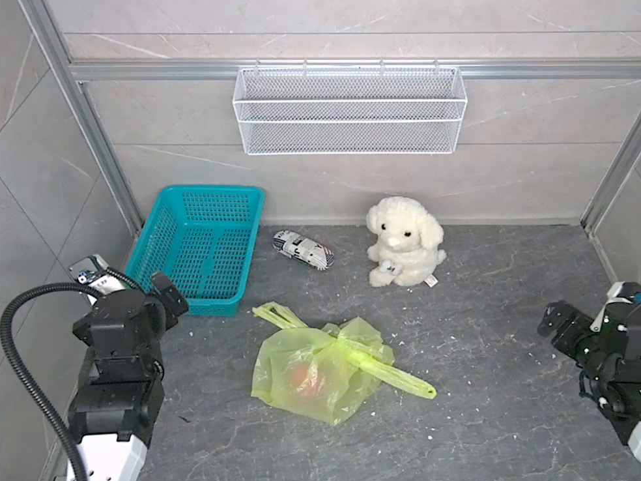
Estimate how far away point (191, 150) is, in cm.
109.7
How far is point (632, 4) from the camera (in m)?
0.859
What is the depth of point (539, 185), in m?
1.178
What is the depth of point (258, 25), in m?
0.885
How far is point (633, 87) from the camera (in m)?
0.977
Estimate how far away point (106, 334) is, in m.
0.512
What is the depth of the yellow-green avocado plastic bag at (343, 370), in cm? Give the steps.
Opposite edges: (256, 354), (430, 386)
True size ≈ 32.4 cm
Apparent size = √((430 − 256)² + (386 − 354)²) = 177 px
Focal length ≈ 470 px
Depth = focal length × true size ÷ apparent size = 470 × 32.4 ÷ 177 = 86.0 cm
